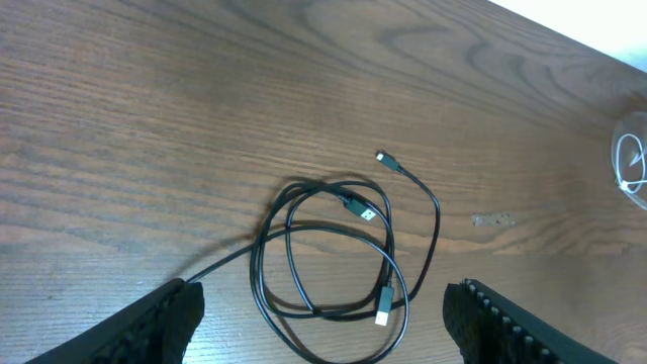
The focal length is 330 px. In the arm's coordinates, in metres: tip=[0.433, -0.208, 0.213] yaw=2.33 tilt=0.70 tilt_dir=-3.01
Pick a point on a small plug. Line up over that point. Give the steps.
Small plug: pixel (385, 302)
Spot straight below the gripper: (215, 238)
Error right in the picture ≈ 0.175 m
Error up in the picture ≈ -0.071 m
Picture right, in the arm's axes = (cos(yaw), sin(yaw)) = (cos(2.33), sin(2.33)) = (-0.688, 0.725)
Picture up, in the arm's axes = (-sin(yaw), cos(yaw)) = (-0.725, -0.688)
Move = error right × picture right + error up × picture up = 0.175 × (-0.688, 0.725) + (-0.071) × (-0.725, -0.688) = (-0.069, 0.176) m
New position = tip + move = (0.433, -0.208) + (-0.069, 0.176) = (0.364, -0.032) m
Length of the move = √((-0.069)² + 0.176²) = 0.189 m
Already lined up (within 0.02 m)? 0.189 ≥ 0.02, so no
